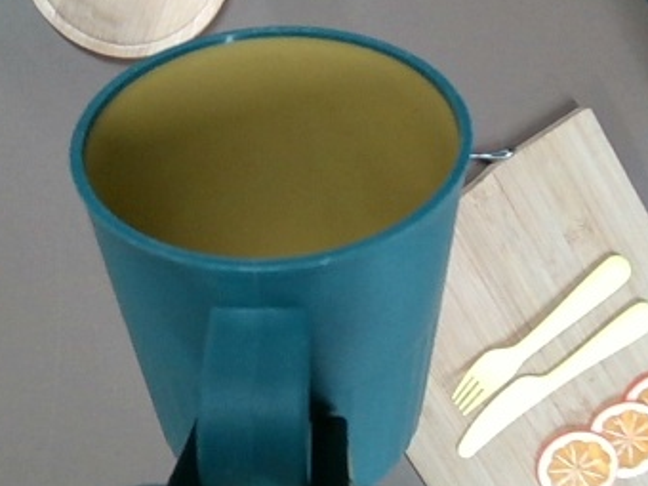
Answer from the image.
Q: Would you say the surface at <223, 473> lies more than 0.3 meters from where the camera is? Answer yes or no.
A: No.
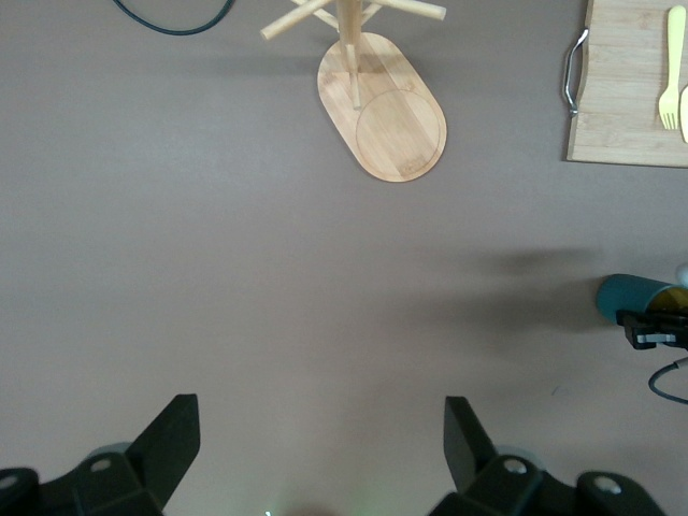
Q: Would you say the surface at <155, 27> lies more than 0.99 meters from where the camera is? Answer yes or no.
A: No.
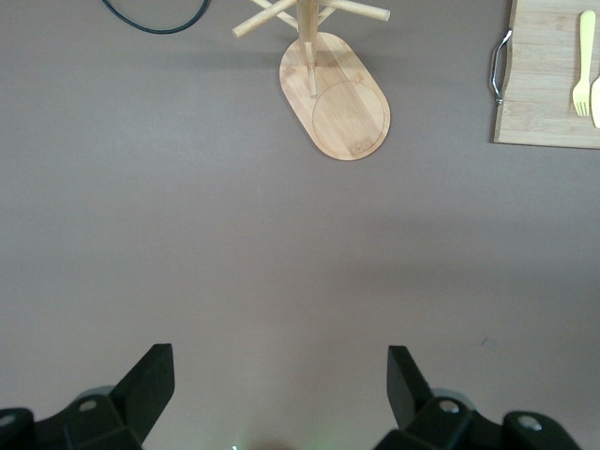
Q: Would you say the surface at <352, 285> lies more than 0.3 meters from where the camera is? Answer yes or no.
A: Yes.
